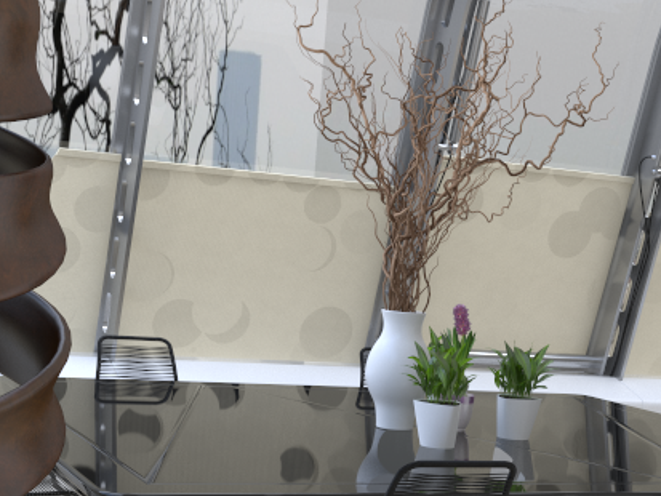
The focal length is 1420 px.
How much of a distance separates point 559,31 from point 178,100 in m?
2.14

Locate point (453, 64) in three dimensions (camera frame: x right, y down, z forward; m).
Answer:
(0.63, -0.93, 7.33)

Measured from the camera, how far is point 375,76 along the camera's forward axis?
754cm

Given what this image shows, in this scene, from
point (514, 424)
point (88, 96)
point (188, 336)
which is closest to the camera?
point (514, 424)

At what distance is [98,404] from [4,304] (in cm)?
258

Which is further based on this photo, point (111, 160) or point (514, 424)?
point (111, 160)

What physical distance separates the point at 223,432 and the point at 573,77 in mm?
3957

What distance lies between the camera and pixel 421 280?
797 centimetres

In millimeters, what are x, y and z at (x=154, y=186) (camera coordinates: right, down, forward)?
(-878, -302, 7246)

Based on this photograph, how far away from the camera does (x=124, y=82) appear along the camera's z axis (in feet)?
23.2

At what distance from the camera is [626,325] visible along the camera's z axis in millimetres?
8328

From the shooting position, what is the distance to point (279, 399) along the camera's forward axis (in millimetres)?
5807

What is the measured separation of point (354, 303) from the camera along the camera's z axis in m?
7.87

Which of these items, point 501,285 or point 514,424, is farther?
point 501,285

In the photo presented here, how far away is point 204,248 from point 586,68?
237 centimetres

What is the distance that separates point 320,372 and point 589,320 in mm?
1845

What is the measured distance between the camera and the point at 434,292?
8.02 meters

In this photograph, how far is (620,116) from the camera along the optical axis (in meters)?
8.14

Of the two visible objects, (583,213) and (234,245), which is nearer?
(234,245)

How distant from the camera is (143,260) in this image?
735 centimetres

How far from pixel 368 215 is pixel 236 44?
118 cm

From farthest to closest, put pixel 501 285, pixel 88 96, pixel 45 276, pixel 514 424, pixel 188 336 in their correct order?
pixel 501 285 > pixel 188 336 > pixel 88 96 > pixel 514 424 > pixel 45 276

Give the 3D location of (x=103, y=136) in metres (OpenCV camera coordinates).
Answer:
(-1.11, -0.54, 7.14)
